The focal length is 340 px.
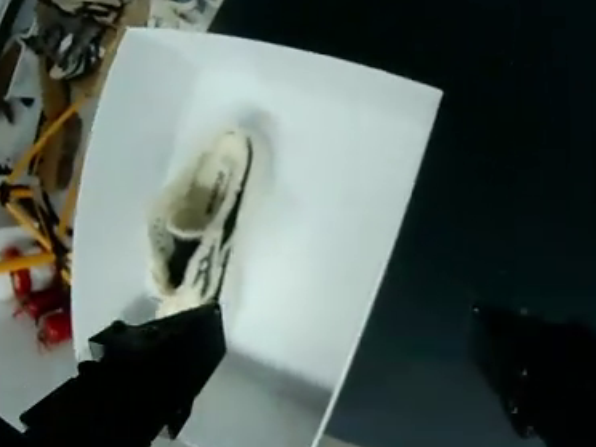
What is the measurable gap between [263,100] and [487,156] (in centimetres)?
25.1

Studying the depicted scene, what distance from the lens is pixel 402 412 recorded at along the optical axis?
1.185 ft

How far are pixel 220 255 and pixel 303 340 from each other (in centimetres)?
14.1

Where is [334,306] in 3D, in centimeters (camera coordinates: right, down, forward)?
(3.8, 9.1, 36.1)

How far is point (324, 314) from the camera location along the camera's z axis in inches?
14.38

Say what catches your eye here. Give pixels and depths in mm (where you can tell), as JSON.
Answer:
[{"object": "white shoebox", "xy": [127, 151], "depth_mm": 331}, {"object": "sneaker", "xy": [202, 220]}]

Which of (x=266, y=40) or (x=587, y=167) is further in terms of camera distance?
(x=266, y=40)

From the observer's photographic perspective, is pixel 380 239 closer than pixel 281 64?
No

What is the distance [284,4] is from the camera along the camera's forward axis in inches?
13.83

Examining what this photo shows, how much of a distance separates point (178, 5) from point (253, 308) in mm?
1342

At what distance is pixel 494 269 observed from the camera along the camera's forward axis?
31.3 cm

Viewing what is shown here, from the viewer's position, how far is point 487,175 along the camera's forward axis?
12.01 inches

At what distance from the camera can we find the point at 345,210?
13.60 inches

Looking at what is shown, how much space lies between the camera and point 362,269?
1.135 feet

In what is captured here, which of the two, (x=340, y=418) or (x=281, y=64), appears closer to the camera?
(x=281, y=64)

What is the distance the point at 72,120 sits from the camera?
1.465 m

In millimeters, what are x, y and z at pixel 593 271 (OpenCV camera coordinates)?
(330, 65, 274)

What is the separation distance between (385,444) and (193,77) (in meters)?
0.532
